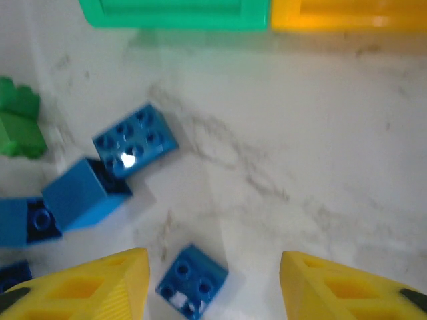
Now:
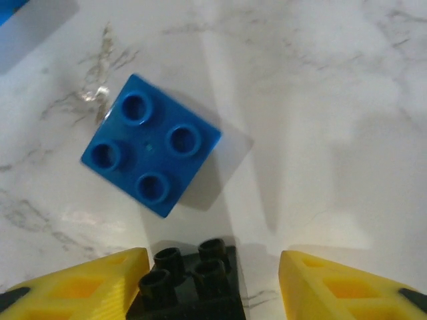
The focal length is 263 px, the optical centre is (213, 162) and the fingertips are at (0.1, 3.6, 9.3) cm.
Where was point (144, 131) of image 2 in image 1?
[187, 281]
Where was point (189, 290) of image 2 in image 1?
out of view
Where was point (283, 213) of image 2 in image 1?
out of view
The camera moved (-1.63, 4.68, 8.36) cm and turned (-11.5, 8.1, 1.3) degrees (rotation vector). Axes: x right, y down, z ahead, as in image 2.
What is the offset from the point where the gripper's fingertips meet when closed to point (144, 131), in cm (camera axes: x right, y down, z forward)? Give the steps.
In image 1: (187, 281)
Lens distortion: small
Without the rotation = (187, 281) rotated by (11.5, -8.1, -1.3) degrees = (154, 225)
Shift in y = 225 - 131 = 94 px
Pixels from centre = 225 - 162 = 63 px
Depth = (focal length × move down - pixels from centre × move ahead) / shift = (263 × 4.68 - 63 × 8.36) / 94 = (1230.84 - 526.68) / 94 = 704.16 / 94 = 7.5 cm
Right of the camera = (x - centre x) × depth / focal length = (144 - 213) × 7.5 / 263 = -2.0 cm
Down from the camera = (y - centre y) × depth / focal length = (131 - 162) × 7.5 / 263 = -0.9 cm
Offset = (right, down, depth) - fingertips = (-2.0, -0.9, 7.5) - (0.1, 3.6, 9.3) = (-2.1, -4.5, -1.8) cm
Between the fingers? no
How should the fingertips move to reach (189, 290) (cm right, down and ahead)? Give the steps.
In image 1: out of view, so can't triangulate
Estimated depth ≈ 8.3 cm
Right of the camera = (x - centre x) × depth / focal length = (189 - 213) × 8.3 / 263 = -0.8 cm
Down from the camera = (y - centre y) × depth / focal length = (290 - 162) × 8.3 / 263 = 4.0 cm
Offset = (right, down, depth) - fingertips = (-0.8, 4.0, 8.3) - (0.1, 3.6, 9.3) = (-0.9, 0.4, -1.0) cm
Between the fingers? yes
